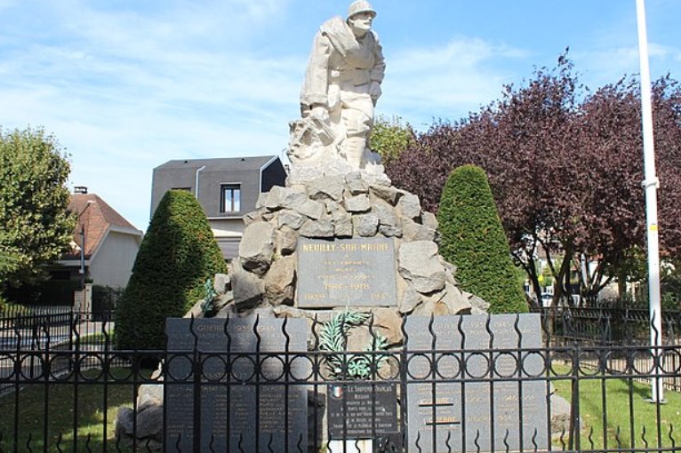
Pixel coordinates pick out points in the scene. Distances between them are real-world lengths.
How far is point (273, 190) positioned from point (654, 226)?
17.8 feet

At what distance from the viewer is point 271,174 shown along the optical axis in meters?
41.3

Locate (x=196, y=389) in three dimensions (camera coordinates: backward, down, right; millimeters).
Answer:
(-4523, 1050, -932)

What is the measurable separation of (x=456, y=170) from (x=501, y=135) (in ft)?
21.5

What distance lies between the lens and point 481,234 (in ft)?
38.3

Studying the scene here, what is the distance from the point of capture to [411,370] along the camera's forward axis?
677 cm

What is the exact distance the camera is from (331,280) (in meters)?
8.83

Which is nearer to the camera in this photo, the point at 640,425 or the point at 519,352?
the point at 519,352

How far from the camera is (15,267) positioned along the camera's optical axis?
24775mm

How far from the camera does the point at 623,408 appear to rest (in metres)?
9.86

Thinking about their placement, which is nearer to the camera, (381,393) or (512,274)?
(381,393)

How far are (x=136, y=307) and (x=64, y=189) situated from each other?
1773 centimetres

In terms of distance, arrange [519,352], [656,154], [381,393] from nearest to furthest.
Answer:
[519,352], [381,393], [656,154]

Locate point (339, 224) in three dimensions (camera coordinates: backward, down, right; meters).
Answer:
(-9.07, -0.03, -0.02)

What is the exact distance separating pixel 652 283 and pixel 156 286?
8.61 m

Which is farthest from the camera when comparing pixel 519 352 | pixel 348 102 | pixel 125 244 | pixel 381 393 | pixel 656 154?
pixel 125 244

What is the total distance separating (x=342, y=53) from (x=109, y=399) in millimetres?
6387

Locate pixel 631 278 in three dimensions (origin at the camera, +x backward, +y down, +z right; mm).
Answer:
(-29852, 2177, 12226)

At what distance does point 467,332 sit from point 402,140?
91.4 ft

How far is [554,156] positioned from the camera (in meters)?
16.1

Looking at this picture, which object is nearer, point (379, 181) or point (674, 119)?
point (379, 181)

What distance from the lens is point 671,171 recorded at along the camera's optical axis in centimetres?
1640

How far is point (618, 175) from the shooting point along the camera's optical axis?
15374 mm
